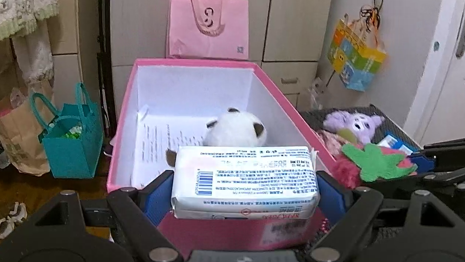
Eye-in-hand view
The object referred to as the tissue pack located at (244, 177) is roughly 7.6 centimetres long.
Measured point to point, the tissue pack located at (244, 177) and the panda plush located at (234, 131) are 22.0 centimetres apart.
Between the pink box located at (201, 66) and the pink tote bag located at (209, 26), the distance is 63.1 centimetres.
